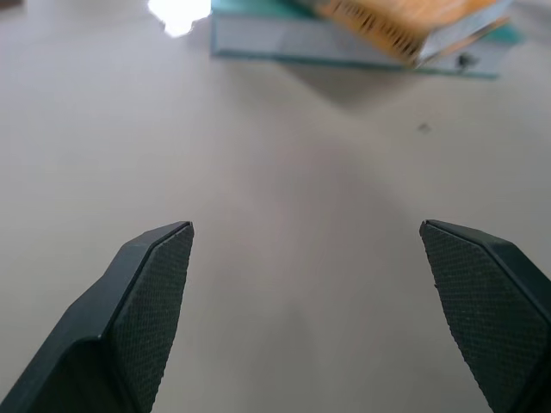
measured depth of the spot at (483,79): 0.301 m
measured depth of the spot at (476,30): 0.254 m
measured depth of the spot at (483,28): 0.258 m
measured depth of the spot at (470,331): 0.078 m
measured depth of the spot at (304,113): 0.242 m
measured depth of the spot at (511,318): 0.065 m
